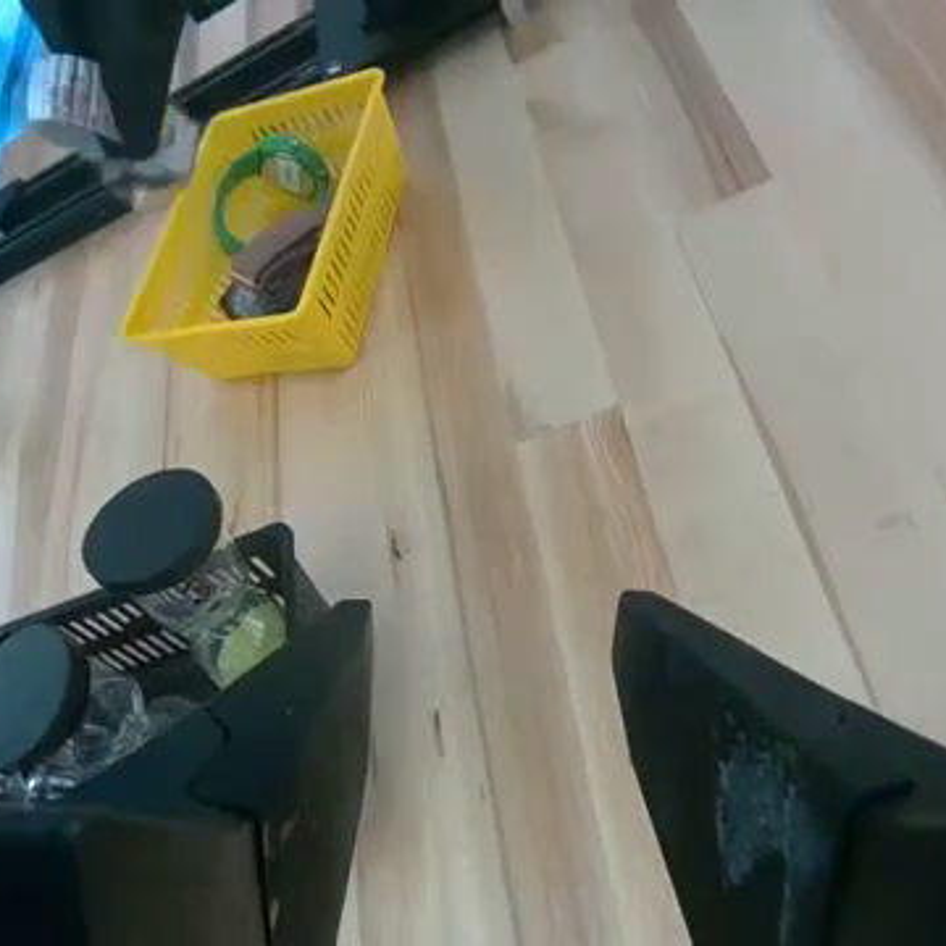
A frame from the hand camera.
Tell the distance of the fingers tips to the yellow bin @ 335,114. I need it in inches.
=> About 15.4 inches
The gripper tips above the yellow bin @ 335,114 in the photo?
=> No
